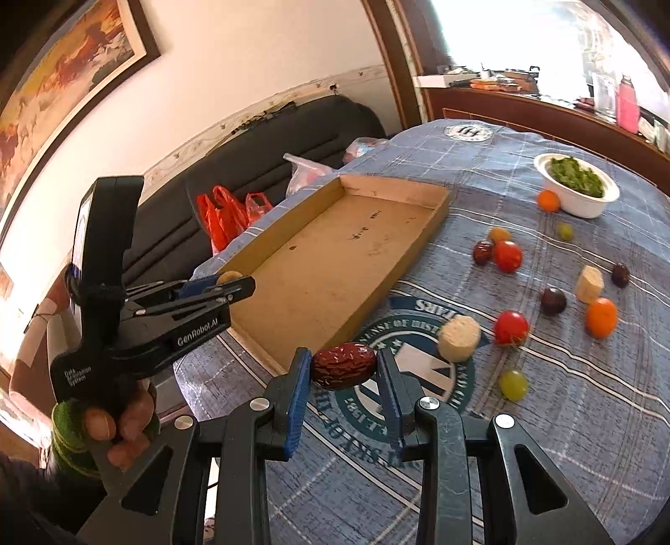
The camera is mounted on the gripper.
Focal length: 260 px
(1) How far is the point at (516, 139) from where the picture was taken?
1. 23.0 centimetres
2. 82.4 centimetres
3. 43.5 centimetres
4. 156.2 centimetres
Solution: 3.
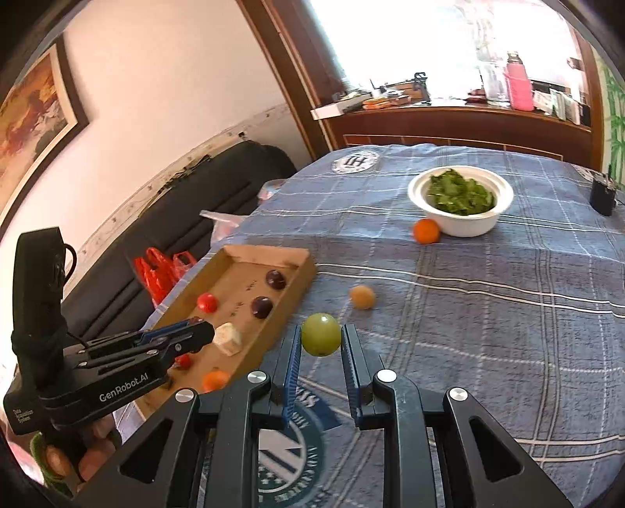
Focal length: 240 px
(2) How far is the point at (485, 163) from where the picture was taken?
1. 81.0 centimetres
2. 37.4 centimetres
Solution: 2.
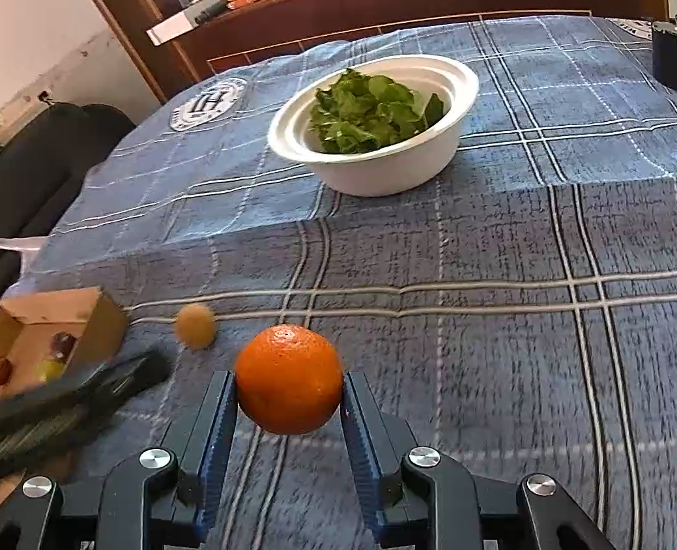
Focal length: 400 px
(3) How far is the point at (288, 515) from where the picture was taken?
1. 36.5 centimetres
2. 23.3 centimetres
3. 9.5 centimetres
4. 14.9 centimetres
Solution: 4.
